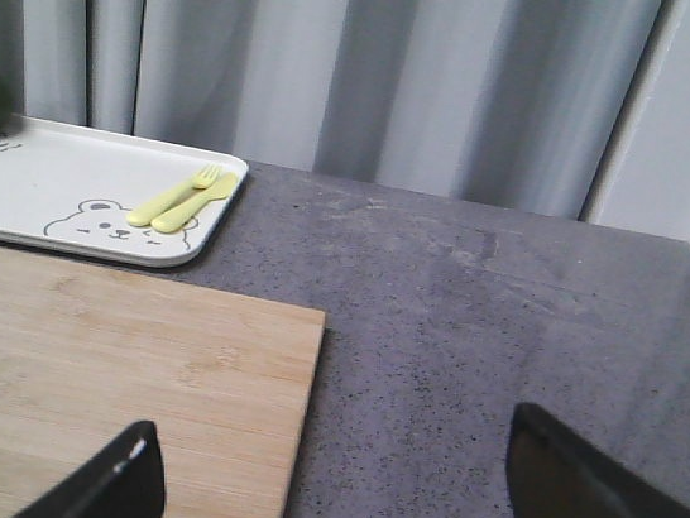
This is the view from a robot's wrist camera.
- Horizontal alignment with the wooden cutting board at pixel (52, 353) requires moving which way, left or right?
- left
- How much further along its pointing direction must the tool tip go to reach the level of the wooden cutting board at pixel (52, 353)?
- 22.1 cm
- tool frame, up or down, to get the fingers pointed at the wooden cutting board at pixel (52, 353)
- down
